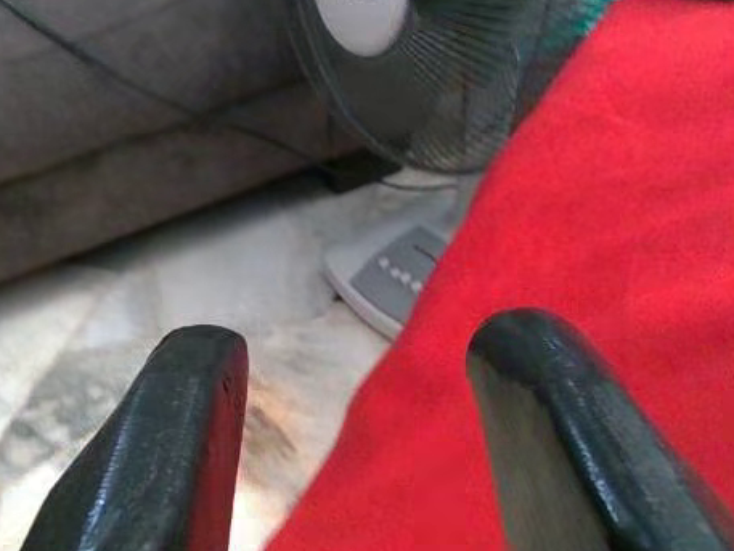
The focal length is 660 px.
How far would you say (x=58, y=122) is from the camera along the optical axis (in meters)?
0.614

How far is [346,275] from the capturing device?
2.554 ft

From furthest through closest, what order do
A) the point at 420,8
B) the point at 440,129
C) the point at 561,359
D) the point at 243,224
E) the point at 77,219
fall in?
the point at 243,224, the point at 77,219, the point at 440,129, the point at 420,8, the point at 561,359

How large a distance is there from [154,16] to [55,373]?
1.324 feet

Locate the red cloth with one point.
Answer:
(632, 219)

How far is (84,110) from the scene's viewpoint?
24.38 inches

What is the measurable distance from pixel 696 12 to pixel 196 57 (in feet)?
1.537

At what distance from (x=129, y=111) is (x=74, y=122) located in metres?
0.055

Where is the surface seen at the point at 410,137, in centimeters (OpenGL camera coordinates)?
(3.5, 11.4, -55.3)

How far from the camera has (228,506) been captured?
8.2cm

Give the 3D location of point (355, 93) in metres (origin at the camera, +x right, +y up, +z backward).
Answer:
(-0.010, 0.149, -0.547)

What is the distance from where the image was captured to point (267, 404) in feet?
2.253

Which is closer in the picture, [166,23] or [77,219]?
[166,23]

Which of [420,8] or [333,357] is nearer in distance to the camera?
[420,8]

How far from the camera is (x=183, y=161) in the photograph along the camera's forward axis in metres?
0.751

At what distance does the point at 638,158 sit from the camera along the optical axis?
0.954ft

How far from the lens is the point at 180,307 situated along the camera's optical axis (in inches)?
31.10

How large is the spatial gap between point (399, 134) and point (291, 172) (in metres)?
0.320
